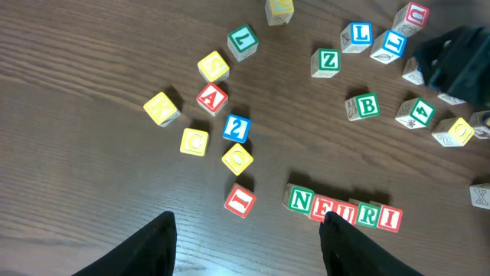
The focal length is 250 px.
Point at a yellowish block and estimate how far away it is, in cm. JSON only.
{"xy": [213, 66], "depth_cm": 31.2}
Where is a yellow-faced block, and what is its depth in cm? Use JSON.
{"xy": [237, 159], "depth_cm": 30.7}
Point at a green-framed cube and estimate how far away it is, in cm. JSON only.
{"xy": [242, 38], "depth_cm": 31.7}
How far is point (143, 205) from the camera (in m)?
0.323
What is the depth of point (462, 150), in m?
0.368
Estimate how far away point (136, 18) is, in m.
0.336
